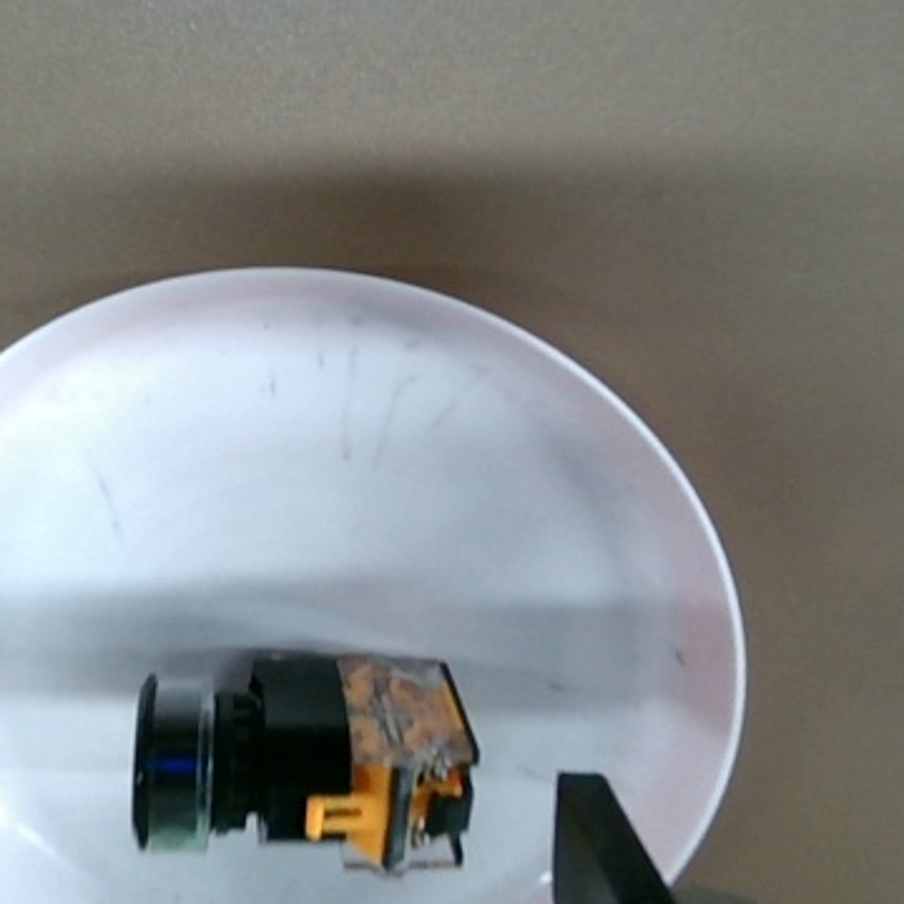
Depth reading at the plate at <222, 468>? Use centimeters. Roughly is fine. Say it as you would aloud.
Twenty centimetres.
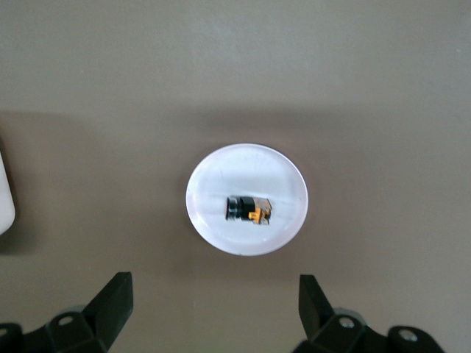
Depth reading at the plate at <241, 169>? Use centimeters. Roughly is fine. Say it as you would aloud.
Forty-three centimetres.
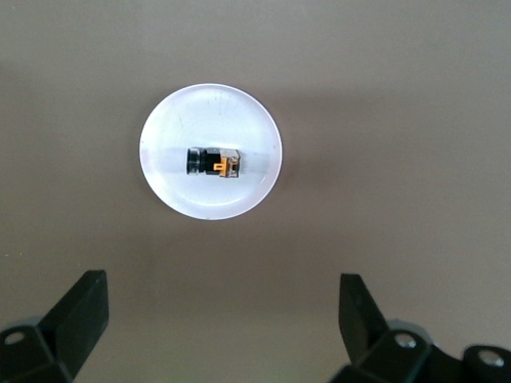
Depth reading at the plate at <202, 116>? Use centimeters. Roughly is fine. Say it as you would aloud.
Fifty-two centimetres.
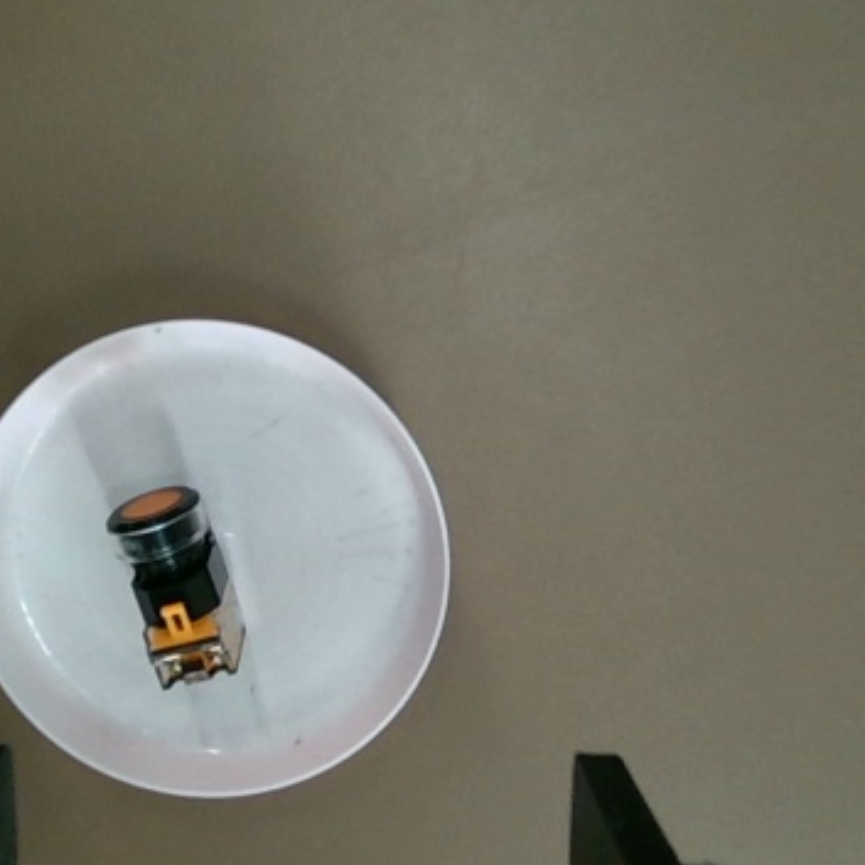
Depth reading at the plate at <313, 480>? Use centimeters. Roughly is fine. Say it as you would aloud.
Thirty-seven centimetres.
